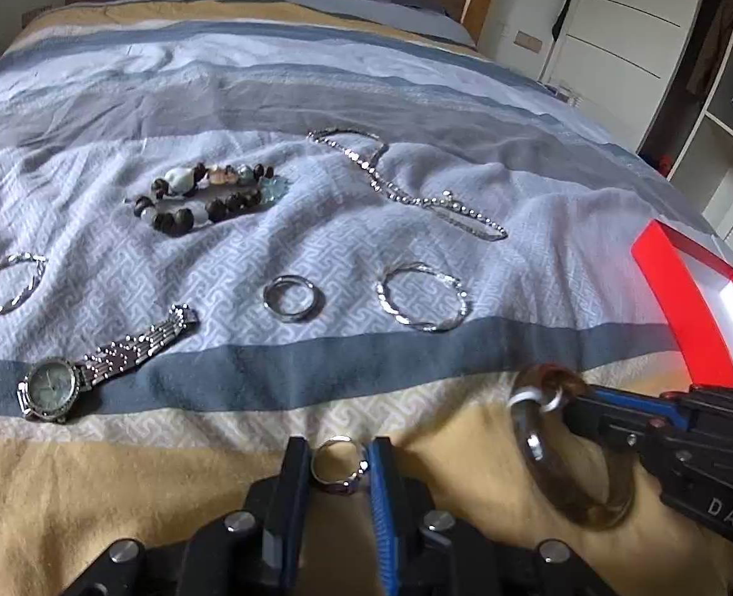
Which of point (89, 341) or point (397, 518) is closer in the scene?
point (397, 518)

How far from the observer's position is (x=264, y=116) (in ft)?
0.88

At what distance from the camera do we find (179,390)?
108 mm

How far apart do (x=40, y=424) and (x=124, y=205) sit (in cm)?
11.7

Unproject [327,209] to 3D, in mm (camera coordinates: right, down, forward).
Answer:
(-19, -45, 190)

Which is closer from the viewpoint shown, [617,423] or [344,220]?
[617,423]

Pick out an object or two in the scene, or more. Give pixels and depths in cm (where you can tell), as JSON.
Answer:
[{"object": "ring", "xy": [337, 465]}, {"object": "bed", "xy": [34, 490], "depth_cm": 6.9}]

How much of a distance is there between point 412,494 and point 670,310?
0.845ft

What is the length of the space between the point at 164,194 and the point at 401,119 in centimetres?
24.1

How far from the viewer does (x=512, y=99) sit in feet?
1.99

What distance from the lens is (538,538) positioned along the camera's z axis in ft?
0.31

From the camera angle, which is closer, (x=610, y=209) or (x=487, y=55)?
(x=610, y=209)

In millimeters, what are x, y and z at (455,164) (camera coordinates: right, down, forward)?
(71, -107, 287)

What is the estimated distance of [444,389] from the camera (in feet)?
0.43

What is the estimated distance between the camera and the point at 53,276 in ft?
0.41

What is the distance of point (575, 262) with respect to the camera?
22.7cm

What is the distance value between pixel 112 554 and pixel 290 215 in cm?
15.5

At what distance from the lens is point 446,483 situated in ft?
0.34
